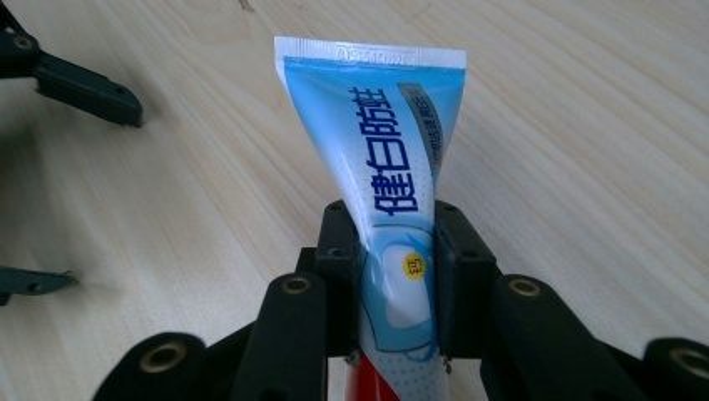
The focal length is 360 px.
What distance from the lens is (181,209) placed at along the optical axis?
0.165 meters

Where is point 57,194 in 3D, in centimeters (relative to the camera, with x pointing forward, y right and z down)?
(17.9, -14.7, -0.3)

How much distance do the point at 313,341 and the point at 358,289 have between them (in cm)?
2.4

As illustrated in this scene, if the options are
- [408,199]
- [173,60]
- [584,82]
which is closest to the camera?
[408,199]

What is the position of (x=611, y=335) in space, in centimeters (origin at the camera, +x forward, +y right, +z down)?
(12.4, 8.8, 4.6)

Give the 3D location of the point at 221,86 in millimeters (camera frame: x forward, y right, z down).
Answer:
(189, -69, -59)

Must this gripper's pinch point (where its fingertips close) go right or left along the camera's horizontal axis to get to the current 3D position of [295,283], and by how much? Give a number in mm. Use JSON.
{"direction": "left", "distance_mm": 20}

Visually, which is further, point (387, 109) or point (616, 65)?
point (616, 65)

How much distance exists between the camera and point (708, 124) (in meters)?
0.145

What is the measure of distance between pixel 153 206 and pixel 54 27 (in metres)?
0.155

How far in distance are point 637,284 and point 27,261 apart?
0.255 metres

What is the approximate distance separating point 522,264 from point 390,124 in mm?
85

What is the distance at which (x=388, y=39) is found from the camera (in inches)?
7.22

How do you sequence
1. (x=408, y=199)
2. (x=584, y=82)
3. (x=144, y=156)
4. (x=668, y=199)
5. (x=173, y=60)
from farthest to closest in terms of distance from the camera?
(x=173, y=60), (x=144, y=156), (x=584, y=82), (x=668, y=199), (x=408, y=199)

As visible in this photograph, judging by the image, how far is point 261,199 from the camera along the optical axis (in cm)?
16.1

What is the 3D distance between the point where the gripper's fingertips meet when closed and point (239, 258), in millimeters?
72

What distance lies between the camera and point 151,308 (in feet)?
0.495

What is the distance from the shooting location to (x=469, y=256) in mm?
73

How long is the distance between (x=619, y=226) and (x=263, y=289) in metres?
0.139

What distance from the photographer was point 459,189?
0.150m

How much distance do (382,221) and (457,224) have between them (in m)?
0.018

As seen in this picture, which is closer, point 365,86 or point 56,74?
point 365,86

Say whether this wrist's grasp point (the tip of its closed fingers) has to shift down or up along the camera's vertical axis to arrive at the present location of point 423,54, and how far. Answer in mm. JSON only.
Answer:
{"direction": "up", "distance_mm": 44}

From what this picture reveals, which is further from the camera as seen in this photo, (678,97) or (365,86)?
(678,97)

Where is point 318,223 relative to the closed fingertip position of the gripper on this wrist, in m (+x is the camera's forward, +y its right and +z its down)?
(0.041, -0.024, 0.003)

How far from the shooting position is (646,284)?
0.418ft

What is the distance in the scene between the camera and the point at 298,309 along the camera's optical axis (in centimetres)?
6.2
